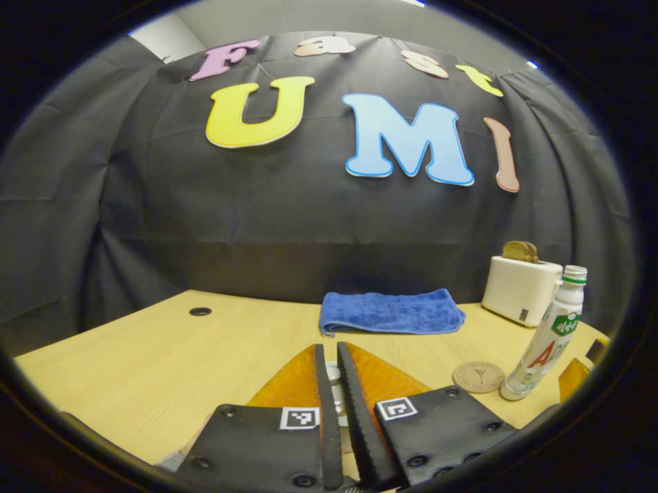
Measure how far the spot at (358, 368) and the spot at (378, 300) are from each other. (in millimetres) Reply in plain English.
The straight-line distance between the spot at (358, 368) and the spot at (378, 300) is 409 millimetres.
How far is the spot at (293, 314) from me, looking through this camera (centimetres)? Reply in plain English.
The distance between the lens and the spot at (293, 314) is 48.3 centimetres.
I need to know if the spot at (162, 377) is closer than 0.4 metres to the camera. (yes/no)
yes
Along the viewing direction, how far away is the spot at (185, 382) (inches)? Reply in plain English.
Seen from the camera, the spot at (185, 382) lies at a depth of 7.2 inches.
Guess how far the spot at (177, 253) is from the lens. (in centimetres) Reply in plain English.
The camera sees the spot at (177, 253) at a depth of 54.0 centimetres.
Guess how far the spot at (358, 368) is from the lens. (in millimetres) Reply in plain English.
Seen from the camera, the spot at (358, 368) lies at a depth of 102 millimetres.
